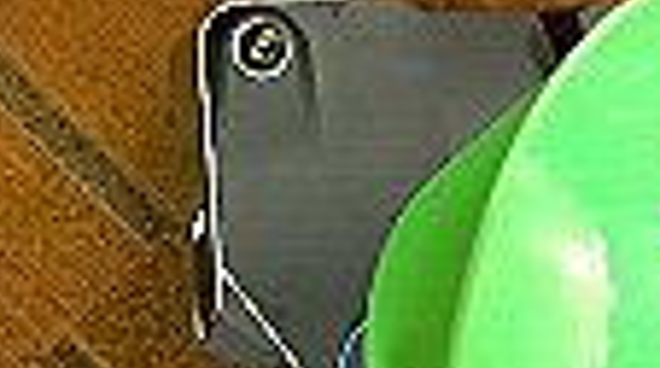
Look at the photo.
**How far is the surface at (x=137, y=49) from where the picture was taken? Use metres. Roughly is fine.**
0.72 m or so.

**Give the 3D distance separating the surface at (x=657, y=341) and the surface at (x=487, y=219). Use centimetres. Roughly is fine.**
Straight line: 10 cm.

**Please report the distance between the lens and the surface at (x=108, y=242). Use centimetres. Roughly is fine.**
About 69 cm from the camera.

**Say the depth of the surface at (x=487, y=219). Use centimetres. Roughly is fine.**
About 14 cm from the camera.

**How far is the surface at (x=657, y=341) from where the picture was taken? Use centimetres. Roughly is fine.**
Its depth is about 19 cm.

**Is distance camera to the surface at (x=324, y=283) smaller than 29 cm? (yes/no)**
no

